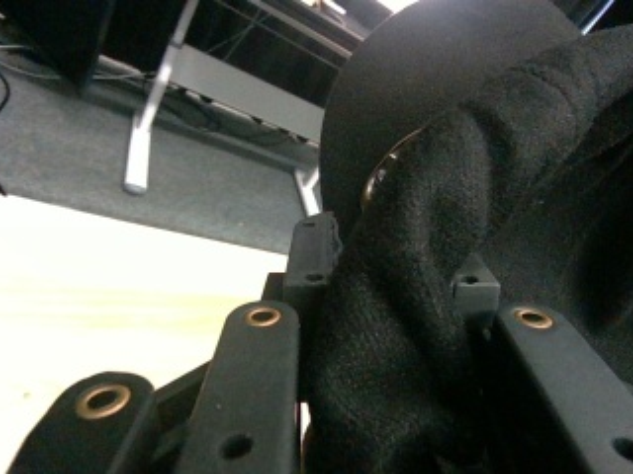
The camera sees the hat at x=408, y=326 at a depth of 7.2 centimeters.
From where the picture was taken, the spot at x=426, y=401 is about 7.0 centimeters away.
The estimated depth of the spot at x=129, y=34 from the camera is 180.1 centimeters.
